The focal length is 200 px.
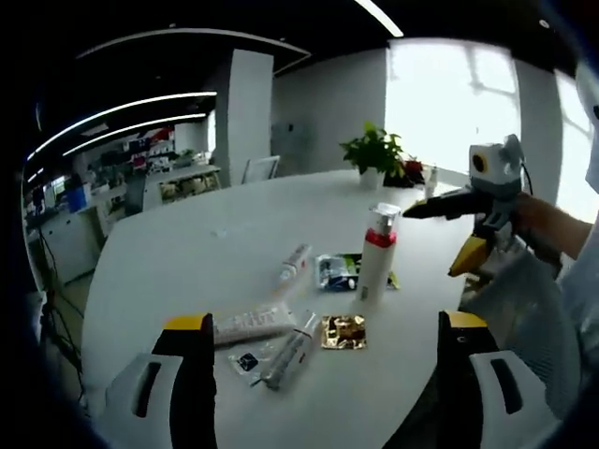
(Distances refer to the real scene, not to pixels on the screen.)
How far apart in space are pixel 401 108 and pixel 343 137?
0.893 m

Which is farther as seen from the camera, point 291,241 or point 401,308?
point 291,241

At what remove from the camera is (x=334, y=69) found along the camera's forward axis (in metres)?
2.161

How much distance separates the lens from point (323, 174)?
145.3 cm

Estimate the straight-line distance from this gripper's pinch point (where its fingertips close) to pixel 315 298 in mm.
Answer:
210

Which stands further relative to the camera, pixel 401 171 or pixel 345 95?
pixel 345 95

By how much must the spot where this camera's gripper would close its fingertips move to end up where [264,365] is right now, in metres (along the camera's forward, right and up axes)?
(0.078, -0.067, -0.120)

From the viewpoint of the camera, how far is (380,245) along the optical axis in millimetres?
252

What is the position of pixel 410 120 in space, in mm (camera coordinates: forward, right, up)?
(1911, 1077, 1306)

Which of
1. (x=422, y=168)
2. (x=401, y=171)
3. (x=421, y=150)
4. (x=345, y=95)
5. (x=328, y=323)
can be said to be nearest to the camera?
(x=328, y=323)

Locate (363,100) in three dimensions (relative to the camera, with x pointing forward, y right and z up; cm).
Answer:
(212.5, 57.0, 167.8)

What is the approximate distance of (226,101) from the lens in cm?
202.8

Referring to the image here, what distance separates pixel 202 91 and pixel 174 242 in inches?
177.06

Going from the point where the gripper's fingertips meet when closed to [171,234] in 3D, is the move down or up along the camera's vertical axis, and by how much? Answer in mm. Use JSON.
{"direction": "up", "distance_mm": 38}

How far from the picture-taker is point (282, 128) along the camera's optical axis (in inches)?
120.29

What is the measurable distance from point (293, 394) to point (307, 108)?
3236 mm

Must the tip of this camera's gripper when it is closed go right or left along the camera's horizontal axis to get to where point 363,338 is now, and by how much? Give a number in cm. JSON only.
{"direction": "right", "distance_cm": 6.5}

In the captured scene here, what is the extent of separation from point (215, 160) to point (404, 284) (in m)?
3.130

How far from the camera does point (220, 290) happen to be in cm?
32.4

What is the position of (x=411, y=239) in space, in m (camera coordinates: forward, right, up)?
(0.527, 0.263, -0.027)

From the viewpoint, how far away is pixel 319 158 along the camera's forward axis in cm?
283.6

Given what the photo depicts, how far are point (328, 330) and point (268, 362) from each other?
0.099 meters

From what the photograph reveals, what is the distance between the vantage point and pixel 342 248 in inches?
18.87

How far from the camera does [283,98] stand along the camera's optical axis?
2845 mm

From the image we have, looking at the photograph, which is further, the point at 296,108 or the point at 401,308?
the point at 296,108

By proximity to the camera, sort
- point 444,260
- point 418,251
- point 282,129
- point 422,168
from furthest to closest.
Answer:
point 282,129, point 422,168, point 418,251, point 444,260

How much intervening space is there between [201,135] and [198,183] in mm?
1894
